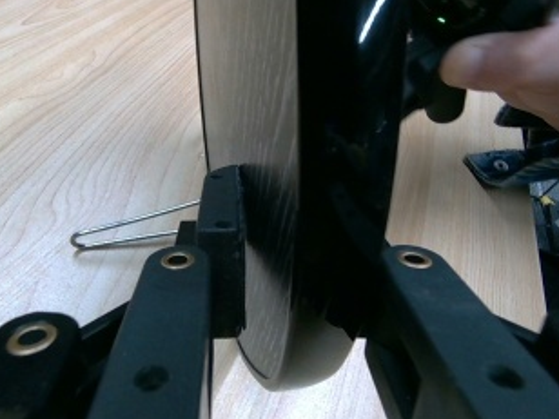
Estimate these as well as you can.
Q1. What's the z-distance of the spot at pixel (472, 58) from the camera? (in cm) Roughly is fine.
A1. It's roughly 16 centimeters from the lens.

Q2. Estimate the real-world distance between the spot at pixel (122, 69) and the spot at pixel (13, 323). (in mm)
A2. About 266 millimeters.

